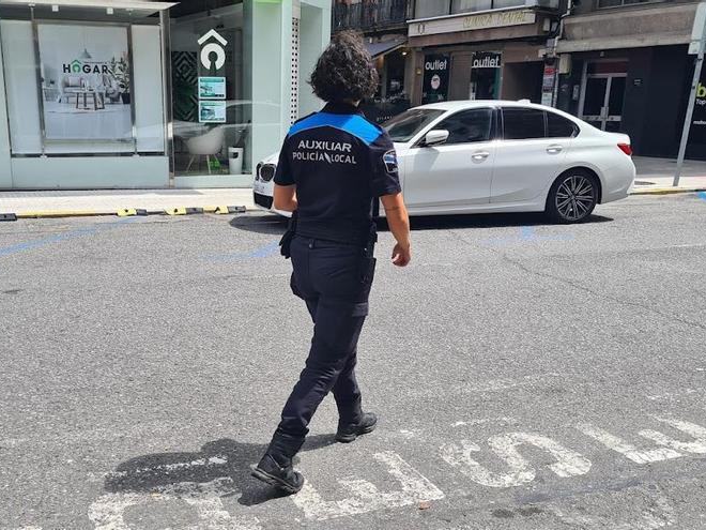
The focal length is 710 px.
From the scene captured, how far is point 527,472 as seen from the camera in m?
3.45

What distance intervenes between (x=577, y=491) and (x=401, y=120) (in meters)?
7.36

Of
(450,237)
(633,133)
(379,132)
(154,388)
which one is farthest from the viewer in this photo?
(633,133)

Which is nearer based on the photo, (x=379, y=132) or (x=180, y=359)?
(x=379, y=132)

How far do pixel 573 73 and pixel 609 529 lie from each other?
75.6 feet

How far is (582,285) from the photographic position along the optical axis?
22.6ft

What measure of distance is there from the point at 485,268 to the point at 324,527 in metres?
4.93

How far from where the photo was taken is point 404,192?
9246 millimetres

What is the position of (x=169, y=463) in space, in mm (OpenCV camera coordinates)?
(-877, 946, 3358)

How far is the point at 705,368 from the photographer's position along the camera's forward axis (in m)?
4.85

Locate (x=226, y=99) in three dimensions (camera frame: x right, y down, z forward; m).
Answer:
(-2.33, -3.04, 12.96)

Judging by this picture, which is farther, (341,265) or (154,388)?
(154,388)

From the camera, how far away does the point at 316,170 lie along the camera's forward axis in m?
3.13

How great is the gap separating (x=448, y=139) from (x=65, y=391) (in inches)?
261

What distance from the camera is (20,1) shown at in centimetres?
1092

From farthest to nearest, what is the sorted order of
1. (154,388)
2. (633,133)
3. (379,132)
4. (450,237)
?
(633,133) → (450,237) → (154,388) → (379,132)

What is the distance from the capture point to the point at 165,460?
3.37 metres

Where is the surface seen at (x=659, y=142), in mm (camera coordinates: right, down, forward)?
(9060, -3616, 21743)

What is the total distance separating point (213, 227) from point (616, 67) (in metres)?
17.7

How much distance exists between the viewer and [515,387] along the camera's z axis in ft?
14.6

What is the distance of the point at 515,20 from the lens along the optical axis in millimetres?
24367

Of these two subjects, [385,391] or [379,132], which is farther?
[385,391]

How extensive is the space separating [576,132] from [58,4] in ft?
27.1
